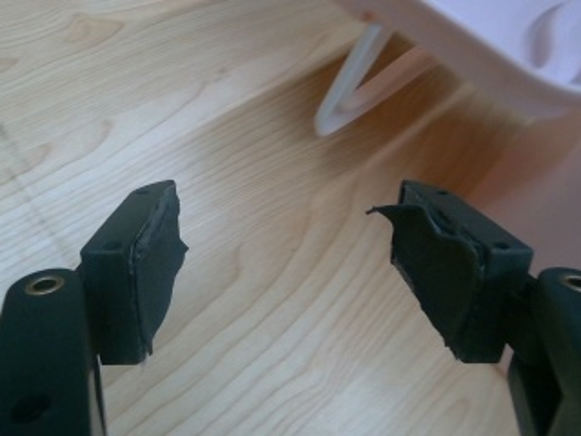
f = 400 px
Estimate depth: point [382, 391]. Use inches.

Estimated at 7.7 inches.

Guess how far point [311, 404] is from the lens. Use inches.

Maybe 7.1 inches.

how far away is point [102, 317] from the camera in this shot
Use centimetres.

Close to 7.6 centimetres.

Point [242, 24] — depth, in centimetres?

Maybe 27.3 centimetres.

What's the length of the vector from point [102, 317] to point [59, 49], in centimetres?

Straight line: 20.1 centimetres.

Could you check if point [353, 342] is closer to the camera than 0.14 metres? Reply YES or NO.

NO.

